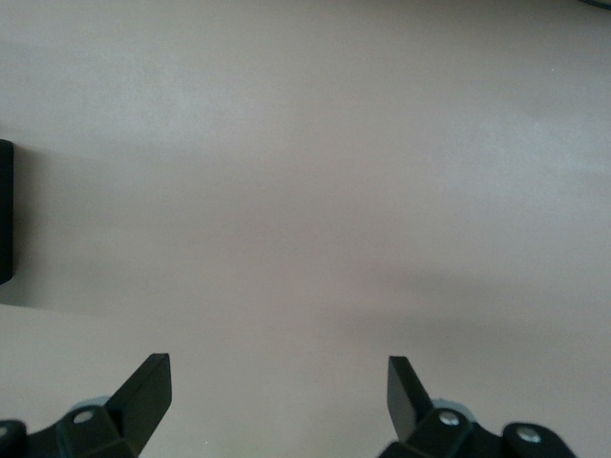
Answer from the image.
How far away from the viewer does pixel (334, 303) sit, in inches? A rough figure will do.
~23 inches

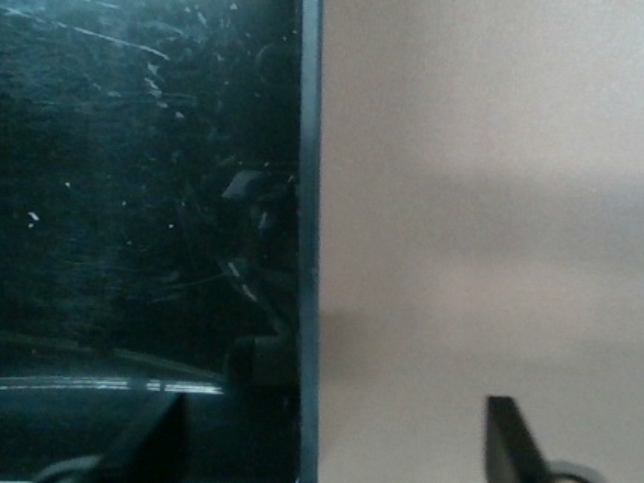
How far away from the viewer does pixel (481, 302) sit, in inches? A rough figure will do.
~9 inches

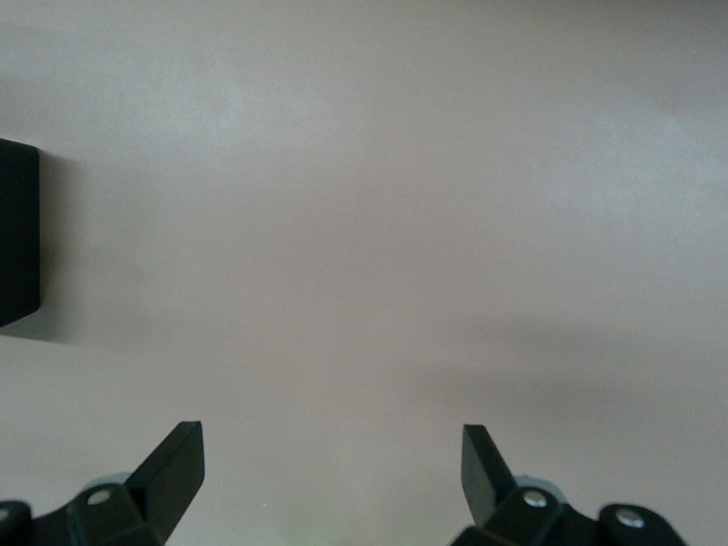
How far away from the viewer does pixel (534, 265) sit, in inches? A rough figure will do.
~22 inches

